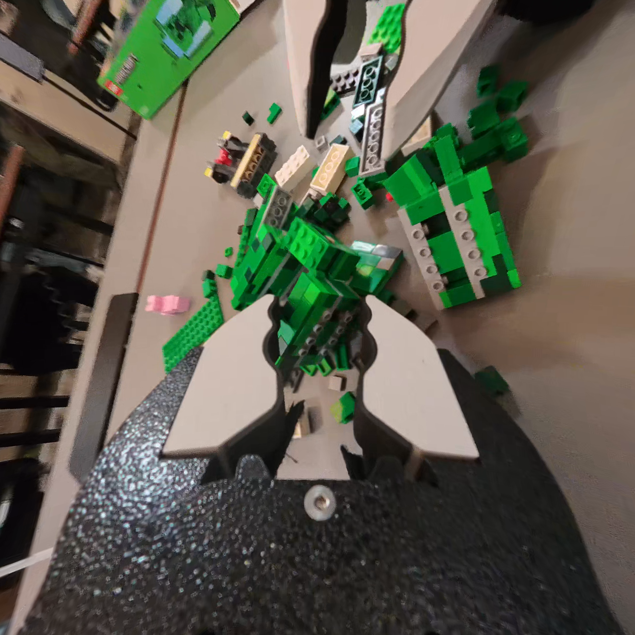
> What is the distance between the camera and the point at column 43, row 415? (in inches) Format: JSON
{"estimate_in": 111}
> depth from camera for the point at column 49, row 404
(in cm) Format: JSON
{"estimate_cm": 142}
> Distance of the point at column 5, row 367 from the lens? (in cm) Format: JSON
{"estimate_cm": 257}
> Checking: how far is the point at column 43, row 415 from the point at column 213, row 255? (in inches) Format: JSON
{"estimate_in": 156}
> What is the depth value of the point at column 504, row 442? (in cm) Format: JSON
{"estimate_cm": 6}
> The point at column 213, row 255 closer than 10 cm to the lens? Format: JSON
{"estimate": false}
